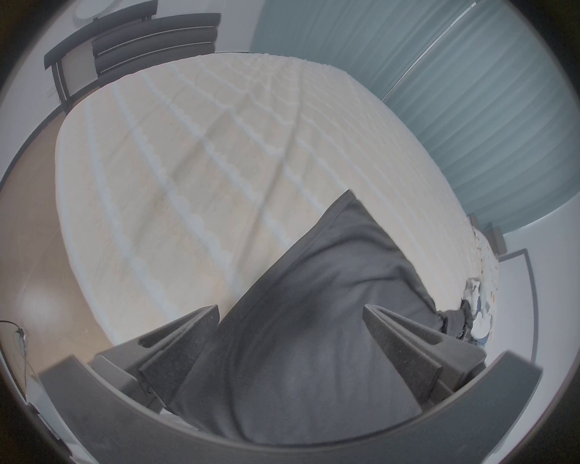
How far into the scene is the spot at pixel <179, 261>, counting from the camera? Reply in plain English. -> The z-distance from the camera to the spot at pixel <179, 261> is 13.7 centimeters.
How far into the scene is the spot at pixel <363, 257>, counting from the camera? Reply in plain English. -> The z-distance from the camera to the spot at pixel <363, 257> is 21.8 centimeters.
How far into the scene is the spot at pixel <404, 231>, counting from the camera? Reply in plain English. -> The z-distance from the camera to the spot at pixel <404, 231> is 29.5 centimeters.
